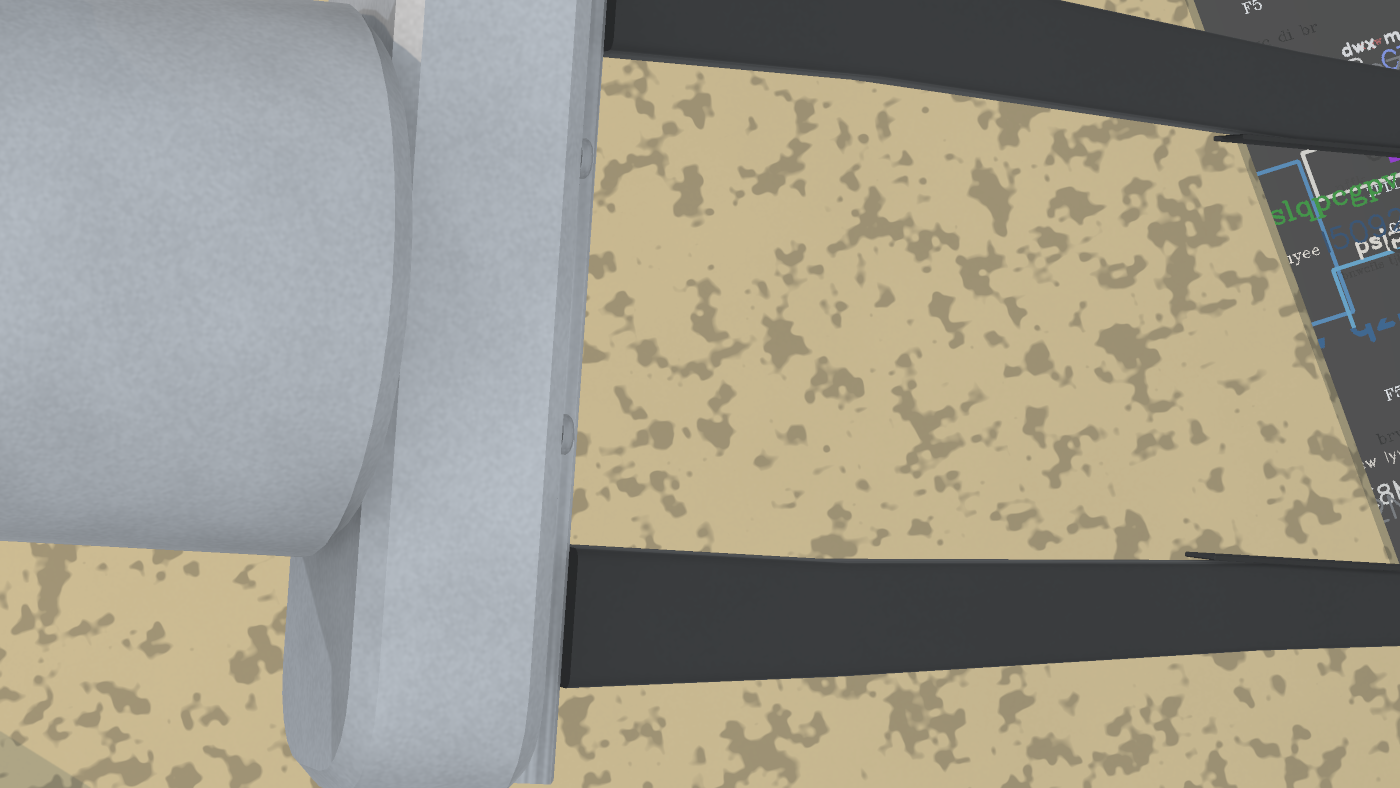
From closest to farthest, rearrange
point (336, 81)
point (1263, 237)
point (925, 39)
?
point (336, 81)
point (925, 39)
point (1263, 237)

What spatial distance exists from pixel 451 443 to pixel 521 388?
1.1 centimetres

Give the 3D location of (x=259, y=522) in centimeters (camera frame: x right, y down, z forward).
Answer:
(-5.3, 1.5, 55.2)

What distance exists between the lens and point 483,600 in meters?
0.56

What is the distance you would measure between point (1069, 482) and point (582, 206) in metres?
0.29

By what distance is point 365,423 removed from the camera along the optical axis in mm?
543

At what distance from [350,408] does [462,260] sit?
2.7cm

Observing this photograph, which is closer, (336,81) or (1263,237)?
(336,81)

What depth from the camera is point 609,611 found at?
57.8cm

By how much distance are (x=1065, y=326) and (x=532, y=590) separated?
0.31 m

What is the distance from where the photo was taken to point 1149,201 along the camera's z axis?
86.3 centimetres

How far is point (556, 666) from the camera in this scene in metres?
0.58

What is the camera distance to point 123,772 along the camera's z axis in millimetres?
837

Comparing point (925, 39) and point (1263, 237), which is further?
point (1263, 237)

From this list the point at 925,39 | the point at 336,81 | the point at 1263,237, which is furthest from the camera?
the point at 1263,237

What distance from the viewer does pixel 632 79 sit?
86.8 centimetres

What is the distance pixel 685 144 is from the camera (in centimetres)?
86.5

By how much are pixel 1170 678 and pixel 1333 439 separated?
0.179ft

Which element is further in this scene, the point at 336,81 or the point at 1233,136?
the point at 1233,136

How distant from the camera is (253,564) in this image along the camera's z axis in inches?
33.32

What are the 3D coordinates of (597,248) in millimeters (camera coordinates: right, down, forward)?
(-19, -27, 860)

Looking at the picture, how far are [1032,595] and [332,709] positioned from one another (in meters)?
0.10

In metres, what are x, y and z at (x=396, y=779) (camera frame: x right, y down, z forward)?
(-0.037, 0.047, 0.562)
